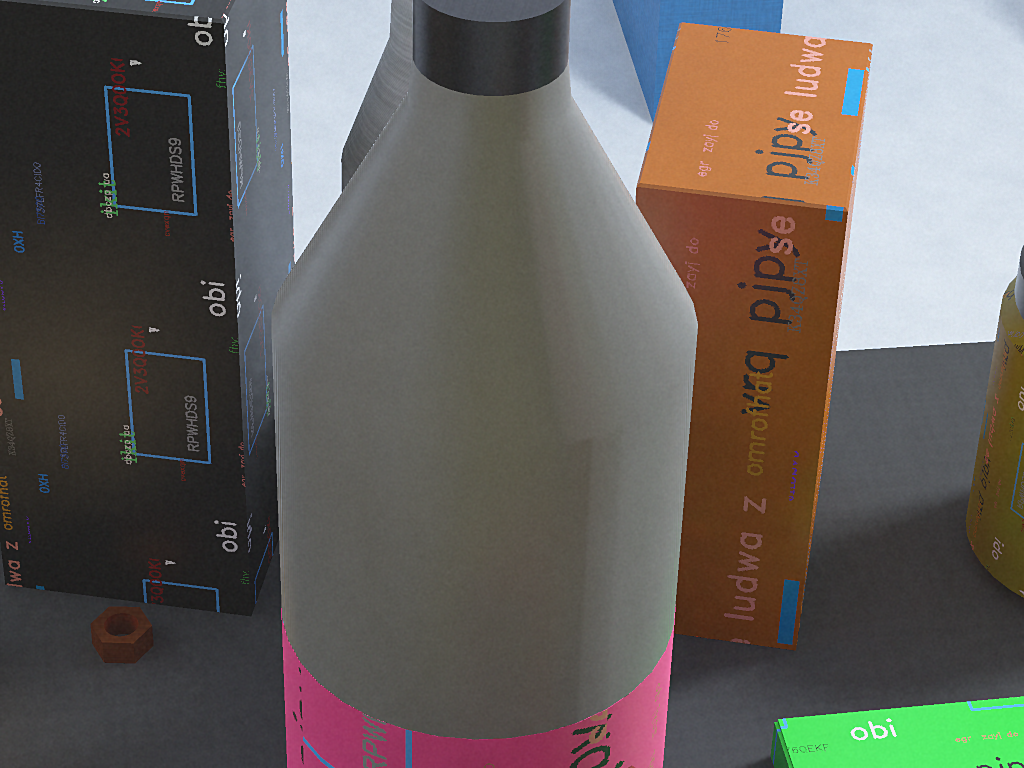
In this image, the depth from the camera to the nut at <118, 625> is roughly 32.2 inches.
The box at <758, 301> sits 29.4 inches from the camera.
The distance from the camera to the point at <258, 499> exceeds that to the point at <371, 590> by 10.4 inches.
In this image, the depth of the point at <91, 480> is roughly 31.7 inches.
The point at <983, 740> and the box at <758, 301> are 5.6 inches apart.
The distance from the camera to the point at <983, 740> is 30.4 inches.
